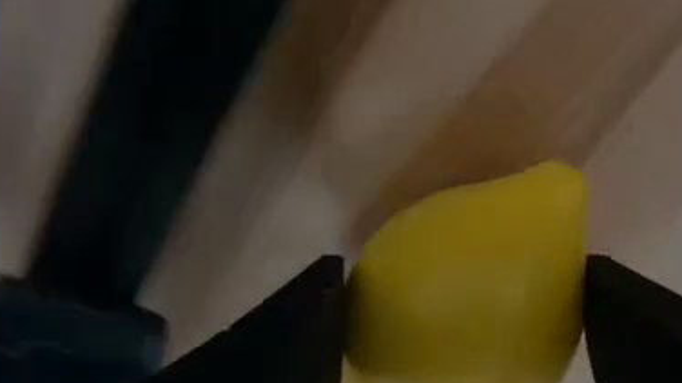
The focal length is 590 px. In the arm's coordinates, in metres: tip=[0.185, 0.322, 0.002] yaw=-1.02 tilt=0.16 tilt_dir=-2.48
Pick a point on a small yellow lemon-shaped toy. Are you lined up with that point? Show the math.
Small yellow lemon-shaped toy: pixel (467, 304)
Where the gripper would land: (466, 288)
Offset right in the image ≈ -0.002 m
Offset up in the image ≈ 0.010 m (measured parallel to the ground, though from here the point appears below the landing spot)
Image right, in the arm's axes = (cos(yaw), sin(yaw)) = (cos(-1.02), sin(-1.02)) = (0.523, -0.852)
Image up, in the arm's axes = (-sin(yaw), cos(yaw)) = (0.852, 0.523)
Move = offset right × image right + offset up × image up = -0.002 × (0.523, -0.852) + 0.010 × (0.852, 0.523) = (0.007, 0.007) m
Goal = tip + move = (0.185, 0.322) + (0.007, 0.007) = (0.192, 0.329) m
Length of the move = √(0.007² + 0.007²) = 0.010 m
Lined up (within 0.02 m)? 0.010 < 0.02, so yes
